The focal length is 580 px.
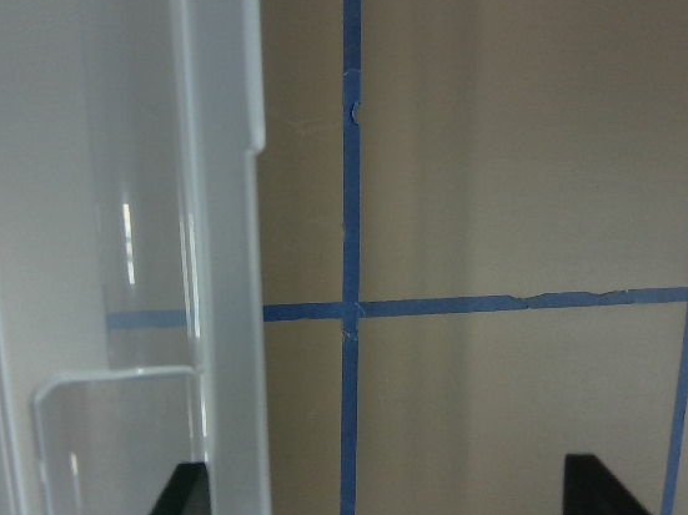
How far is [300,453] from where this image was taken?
0.357 m

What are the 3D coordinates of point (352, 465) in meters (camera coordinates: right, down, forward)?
(0.006, 0.132, 0.366)

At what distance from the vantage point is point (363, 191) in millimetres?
333

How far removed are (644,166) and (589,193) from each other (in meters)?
0.040

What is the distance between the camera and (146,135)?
305 millimetres

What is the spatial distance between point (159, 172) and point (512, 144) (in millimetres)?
203

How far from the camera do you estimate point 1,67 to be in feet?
0.937

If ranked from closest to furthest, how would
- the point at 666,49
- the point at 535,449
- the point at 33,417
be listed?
1. the point at 33,417
2. the point at 666,49
3. the point at 535,449

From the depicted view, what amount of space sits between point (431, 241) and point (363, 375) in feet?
0.302

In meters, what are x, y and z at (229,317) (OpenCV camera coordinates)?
(-0.066, 0.034, 0.332)

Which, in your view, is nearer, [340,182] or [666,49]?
[340,182]

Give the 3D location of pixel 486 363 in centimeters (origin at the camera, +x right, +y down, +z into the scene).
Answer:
(9.1, 6.8, 37.1)

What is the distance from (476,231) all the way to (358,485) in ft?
0.582

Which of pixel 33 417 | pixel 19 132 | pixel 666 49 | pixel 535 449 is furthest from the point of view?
pixel 535 449

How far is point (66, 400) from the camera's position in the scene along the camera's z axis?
31.9 centimetres

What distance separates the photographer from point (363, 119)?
0.326m

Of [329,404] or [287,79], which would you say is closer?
[287,79]

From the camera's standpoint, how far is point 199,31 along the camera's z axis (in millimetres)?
300

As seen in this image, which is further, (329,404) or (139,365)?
(329,404)

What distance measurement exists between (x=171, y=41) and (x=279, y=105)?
0.206 ft

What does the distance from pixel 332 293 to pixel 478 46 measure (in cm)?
16.4

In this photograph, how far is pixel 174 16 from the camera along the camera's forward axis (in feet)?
0.973

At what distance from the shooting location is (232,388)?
340 mm
